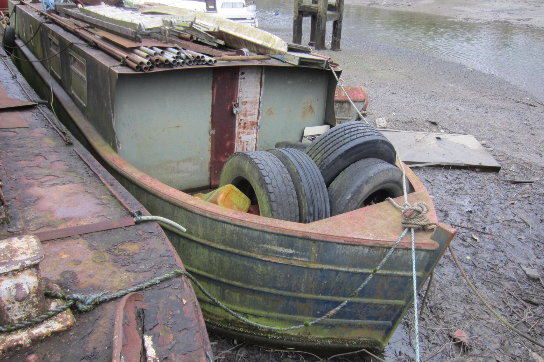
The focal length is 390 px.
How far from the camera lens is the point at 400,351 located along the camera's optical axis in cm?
336

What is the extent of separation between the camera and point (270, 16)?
70.1 feet

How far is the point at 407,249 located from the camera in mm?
2714

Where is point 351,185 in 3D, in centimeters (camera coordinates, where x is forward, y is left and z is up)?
(323, -67, -4)

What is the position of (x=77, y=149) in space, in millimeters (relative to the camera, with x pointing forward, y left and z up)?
(3145, 1579, 253)

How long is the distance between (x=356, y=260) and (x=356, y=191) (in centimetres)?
68

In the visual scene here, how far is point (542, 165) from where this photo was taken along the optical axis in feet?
22.1

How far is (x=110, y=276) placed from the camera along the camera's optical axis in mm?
1899

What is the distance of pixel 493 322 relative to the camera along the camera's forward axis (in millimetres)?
3676

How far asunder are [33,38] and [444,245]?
7.09 meters

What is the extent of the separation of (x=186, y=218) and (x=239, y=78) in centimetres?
171

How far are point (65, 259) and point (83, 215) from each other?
0.42m

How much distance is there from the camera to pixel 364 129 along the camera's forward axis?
3.57 m

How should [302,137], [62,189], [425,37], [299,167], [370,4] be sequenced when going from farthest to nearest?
[370,4] → [425,37] → [302,137] → [299,167] → [62,189]

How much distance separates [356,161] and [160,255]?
6.81 ft

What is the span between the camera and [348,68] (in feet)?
37.4

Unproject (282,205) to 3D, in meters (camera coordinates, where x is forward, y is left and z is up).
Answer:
(3.05, -0.09, -0.19)

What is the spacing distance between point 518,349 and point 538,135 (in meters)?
6.24

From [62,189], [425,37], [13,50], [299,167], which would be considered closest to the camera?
[62,189]

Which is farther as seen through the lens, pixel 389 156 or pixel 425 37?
pixel 425 37

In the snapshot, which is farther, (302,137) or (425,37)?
(425,37)

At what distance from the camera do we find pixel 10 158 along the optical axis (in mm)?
2906

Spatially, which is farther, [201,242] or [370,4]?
[370,4]
